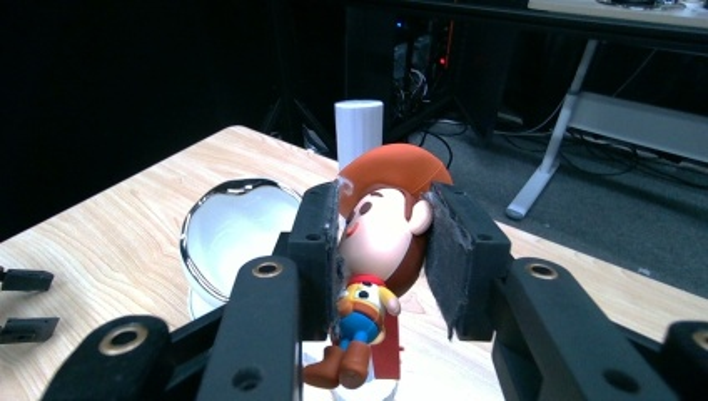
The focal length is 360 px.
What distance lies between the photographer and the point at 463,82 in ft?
5.84

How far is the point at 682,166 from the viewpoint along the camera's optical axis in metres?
1.61

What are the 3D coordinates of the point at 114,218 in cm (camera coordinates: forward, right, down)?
(50.6, -33.6, 2.5)

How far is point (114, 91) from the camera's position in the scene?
40.99 inches

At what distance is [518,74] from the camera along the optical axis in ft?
6.12

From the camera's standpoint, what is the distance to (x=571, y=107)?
1.38 m

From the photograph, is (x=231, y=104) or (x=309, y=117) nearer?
(x=231, y=104)

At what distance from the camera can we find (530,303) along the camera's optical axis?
61mm

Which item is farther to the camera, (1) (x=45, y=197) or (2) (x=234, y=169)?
(1) (x=45, y=197)

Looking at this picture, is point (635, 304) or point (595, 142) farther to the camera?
point (595, 142)

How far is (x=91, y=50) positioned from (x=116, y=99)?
139 mm

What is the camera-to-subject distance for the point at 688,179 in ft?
5.12

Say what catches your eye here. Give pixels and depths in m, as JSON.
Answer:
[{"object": "cowboy figurine", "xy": [379, 251], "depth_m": 0.095}]

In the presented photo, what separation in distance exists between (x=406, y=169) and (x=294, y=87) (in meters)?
1.46

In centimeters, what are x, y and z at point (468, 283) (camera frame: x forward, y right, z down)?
(7.7, 2.4, 1.8)

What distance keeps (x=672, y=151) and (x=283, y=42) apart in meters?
1.45

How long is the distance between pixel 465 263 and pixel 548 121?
193.4 centimetres

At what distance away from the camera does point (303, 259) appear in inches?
2.90
